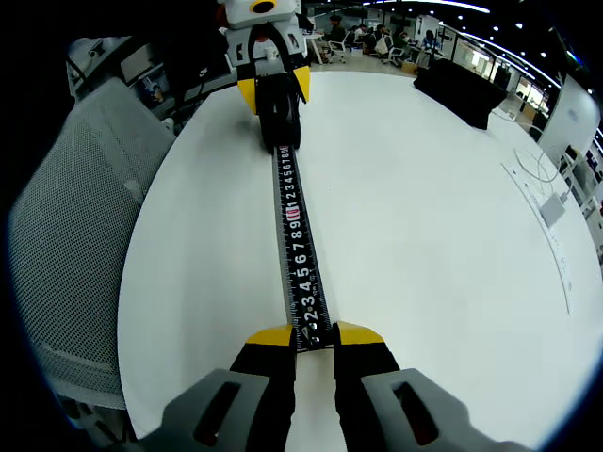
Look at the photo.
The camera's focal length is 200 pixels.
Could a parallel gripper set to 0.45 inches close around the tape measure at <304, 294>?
No.
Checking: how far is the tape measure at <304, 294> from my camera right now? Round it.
It's roughly 5 inches from the lens.
